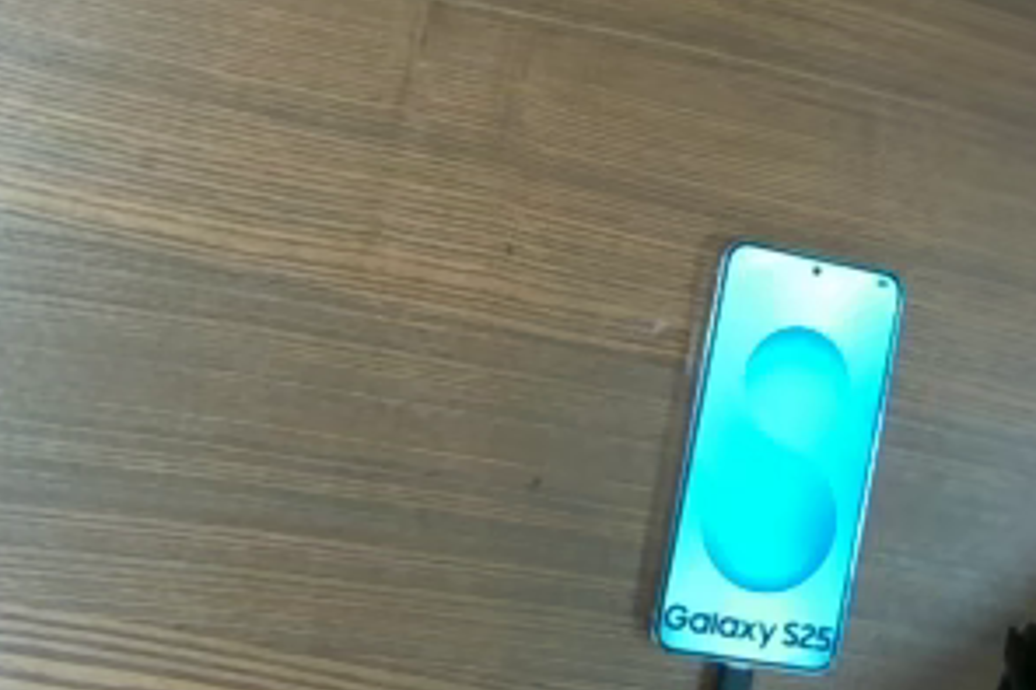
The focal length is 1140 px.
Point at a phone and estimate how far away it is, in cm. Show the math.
Location: (799, 334)
Edges: (742, 665), (814, 258)
Apparent size = sqrt((814 - 742)^2 + (665 - 258)^2) = 413 px
Real size ≈ 14.5 cm
Distance from the camera = focal length * real size / apparent size = 1140 * 14.5 / 413 = 40.0 cm
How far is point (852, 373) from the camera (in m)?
0.405
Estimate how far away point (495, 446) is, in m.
0.388
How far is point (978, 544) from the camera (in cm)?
42.5
